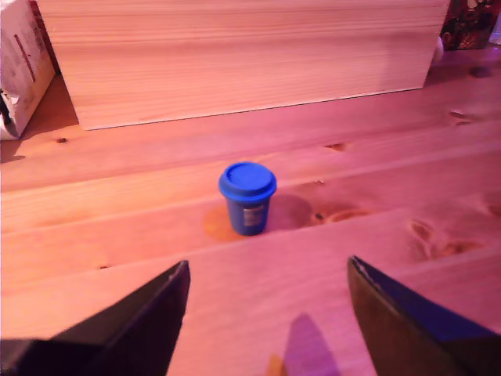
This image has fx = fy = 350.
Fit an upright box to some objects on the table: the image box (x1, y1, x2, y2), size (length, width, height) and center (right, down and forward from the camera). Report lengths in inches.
1. blue cup: [219, 162, 276, 236], [1.3, 1.2, 1.7], [0.0, 0.4, 9.1] in

